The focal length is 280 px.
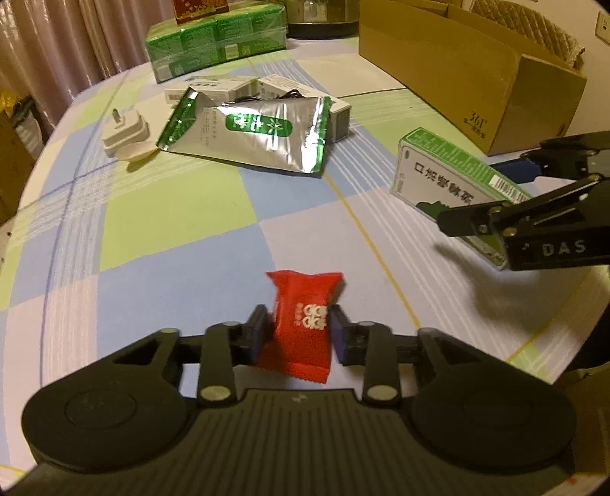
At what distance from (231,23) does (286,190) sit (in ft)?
1.29

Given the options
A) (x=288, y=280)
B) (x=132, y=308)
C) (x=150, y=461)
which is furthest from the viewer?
(x=132, y=308)

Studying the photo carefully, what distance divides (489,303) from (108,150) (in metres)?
0.43

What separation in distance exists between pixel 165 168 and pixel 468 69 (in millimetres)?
348

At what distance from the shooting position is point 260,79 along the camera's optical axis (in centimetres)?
29.8

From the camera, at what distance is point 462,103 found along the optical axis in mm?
263

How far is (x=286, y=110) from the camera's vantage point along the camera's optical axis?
24.1cm

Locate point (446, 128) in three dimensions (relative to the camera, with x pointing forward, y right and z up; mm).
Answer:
(293, 178, 140)

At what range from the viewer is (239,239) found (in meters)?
0.21

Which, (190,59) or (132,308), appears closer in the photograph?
(132,308)

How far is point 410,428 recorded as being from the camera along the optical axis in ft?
0.16

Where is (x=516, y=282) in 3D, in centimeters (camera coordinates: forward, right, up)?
(17.2, 16.7, -3.0)

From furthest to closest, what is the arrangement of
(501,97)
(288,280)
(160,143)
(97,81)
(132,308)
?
1. (97,81)
2. (160,143)
3. (501,97)
4. (132,308)
5. (288,280)

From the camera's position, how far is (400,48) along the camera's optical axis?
32.2 cm

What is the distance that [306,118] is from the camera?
239mm

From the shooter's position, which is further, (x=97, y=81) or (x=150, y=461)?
(x=97, y=81)

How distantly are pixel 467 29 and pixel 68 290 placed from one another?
0.47 metres

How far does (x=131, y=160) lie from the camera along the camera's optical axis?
0.27 m

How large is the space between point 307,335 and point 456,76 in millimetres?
319

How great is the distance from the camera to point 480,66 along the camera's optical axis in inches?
8.21

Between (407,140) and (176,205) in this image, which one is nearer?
(407,140)

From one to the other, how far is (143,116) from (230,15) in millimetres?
247

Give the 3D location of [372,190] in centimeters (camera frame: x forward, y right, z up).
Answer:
(23.3, 6.1, 4.5)
